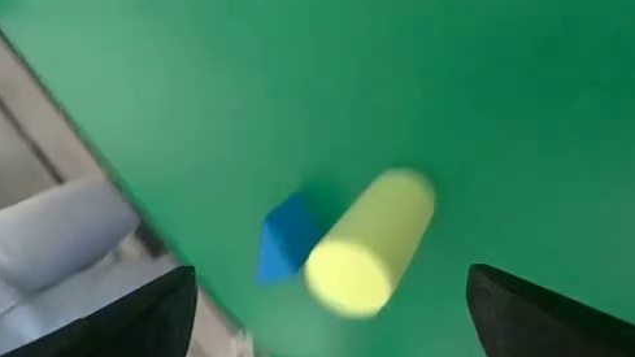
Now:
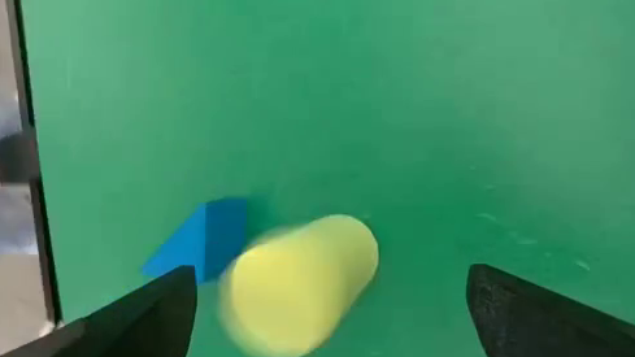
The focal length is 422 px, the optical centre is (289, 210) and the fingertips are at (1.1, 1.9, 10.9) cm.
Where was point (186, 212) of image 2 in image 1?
[261, 219]
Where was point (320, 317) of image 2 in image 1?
[387, 275]
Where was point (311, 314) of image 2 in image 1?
[379, 277]
